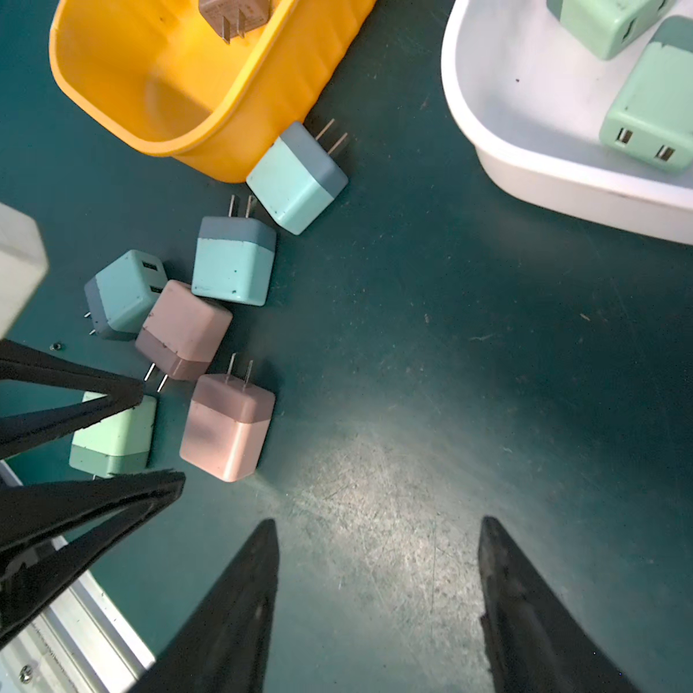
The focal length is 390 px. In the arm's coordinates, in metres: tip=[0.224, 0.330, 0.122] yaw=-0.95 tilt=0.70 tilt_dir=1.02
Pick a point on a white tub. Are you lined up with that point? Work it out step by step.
White tub: pixel (595, 204)
Going straight down, the gripper lands at: (447, 477)
Offset right in the image ≈ 0.068 m
Offset up in the image ≈ 0.111 m
Image right, in the arm's axes = (cos(yaw), sin(yaw)) = (cos(-0.95), sin(-0.95)) = (0.582, -0.813)
Image up, in the arm's axes = (-sin(yaw), cos(yaw)) = (0.813, 0.582)
Move = offset right · image right + offset up · image up = 0.068 · (0.582, -0.813) + 0.111 · (0.813, 0.582) = (0.130, 0.009) m
New position = tip + move = (0.224, 0.330) + (0.130, 0.009) = (0.354, 0.339) m
Distance to move = √(0.130² + 0.009²) = 0.130 m
Lined up (within 0.02 m)? 0.130 ≥ 0.02, so no
